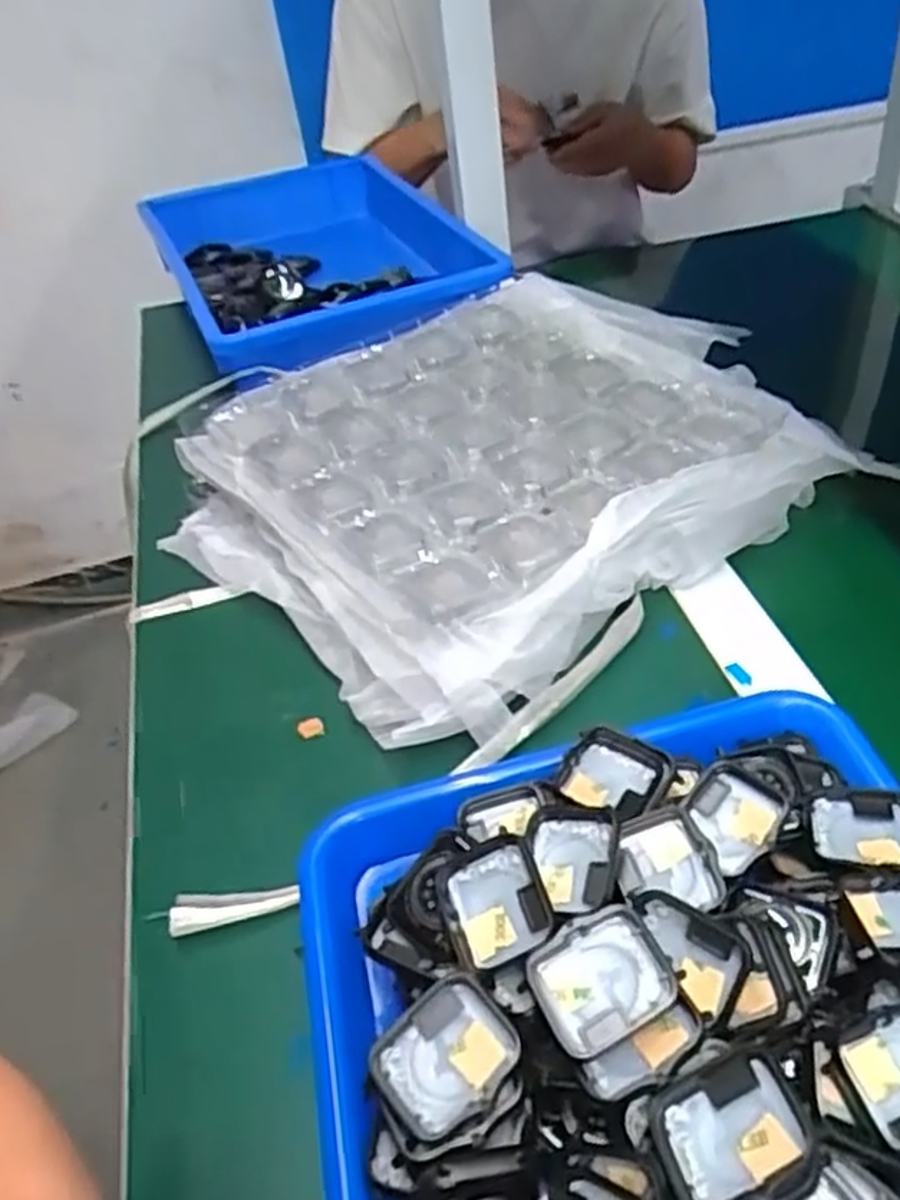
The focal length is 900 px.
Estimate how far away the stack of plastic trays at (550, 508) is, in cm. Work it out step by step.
Edge pixels: (303, 640), (740, 331)
Real size ≈ 34.3 cm
Size in the image = √((740 − 303)² + (640 − 331)²) = 535 px
Depth = focal length × real size / size in the image = 900 × 34.3 / 535 = 57.7 cm
